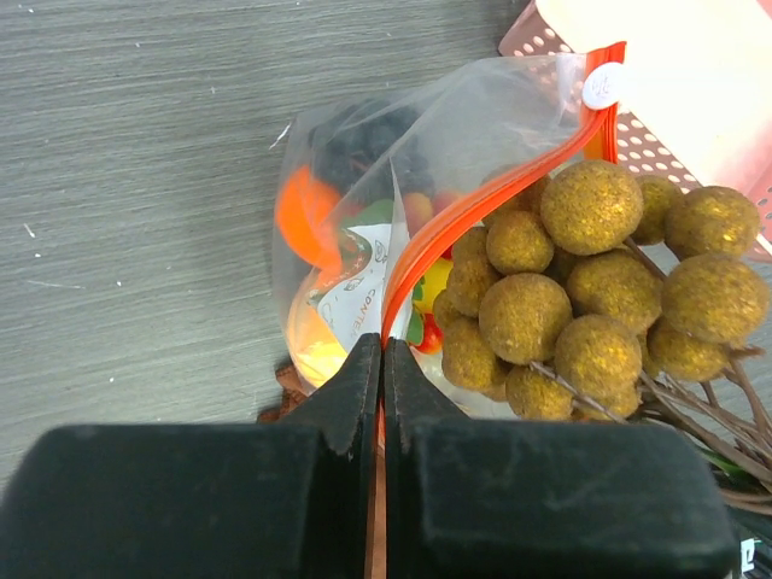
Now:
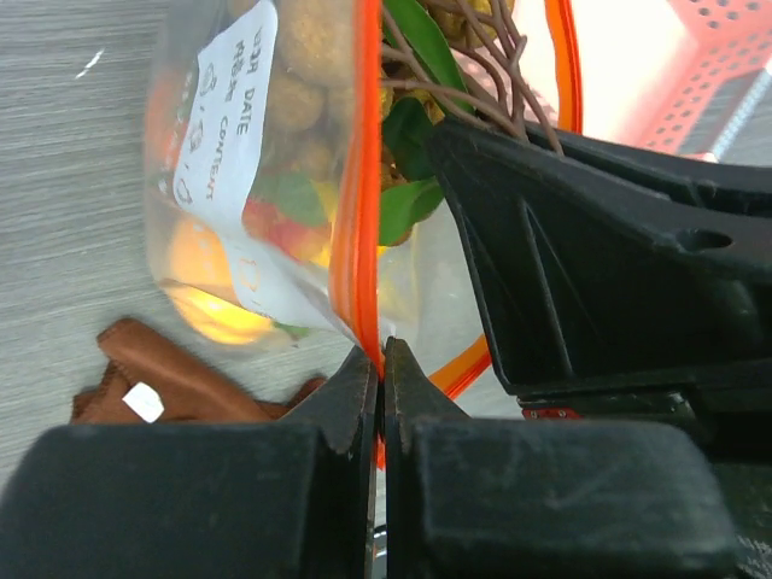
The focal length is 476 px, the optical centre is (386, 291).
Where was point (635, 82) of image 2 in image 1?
[756, 127]
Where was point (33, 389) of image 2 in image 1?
[226, 406]
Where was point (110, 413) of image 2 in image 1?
hidden
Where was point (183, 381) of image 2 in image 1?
hidden
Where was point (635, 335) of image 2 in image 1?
out of view
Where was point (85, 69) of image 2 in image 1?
[276, 141]
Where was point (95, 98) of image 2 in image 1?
[283, 164]
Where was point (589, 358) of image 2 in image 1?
moved
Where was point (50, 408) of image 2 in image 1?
hidden
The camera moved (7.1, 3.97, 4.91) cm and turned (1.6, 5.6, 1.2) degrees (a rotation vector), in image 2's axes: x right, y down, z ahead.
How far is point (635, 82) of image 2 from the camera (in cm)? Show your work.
Same point in image 1: (756, 127)
Lens distortion: small
Corrected for the turn = (756, 127) rotated by (-1.6, -5.6, -1.2) degrees = (681, 145)
Disparity in y = 145 - 82 = 63 px
Pixels from centre = 145 - 291 = -146 px
Depth = (focal length × move down - pixels from centre × move ahead) / disparity = (476 × 3.97 - (-146) × 4.91) / 63 = (1889.72 - (-716.86)) / 63 = 2606.58 / 63 = 41.4 cm
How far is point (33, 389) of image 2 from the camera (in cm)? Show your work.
Same point in image 1: (226, 406)
Lens distortion: small
Corrected for the turn = (226, 406) rotated by (-1.6, -5.6, -1.2) degrees = (174, 429)
Disparity in x = 174 - 33 = 141 px
Pixels from centre = 174 - 386 = -212 px
Depth = (focal length × move right - pixels from centre × move ahead) / disparity = (476 × 7.1 - (-212) × 4.91) / 141 = (3379.6 - (-1040.92)) / 141 = 4420.52 / 141 = 31.4 cm
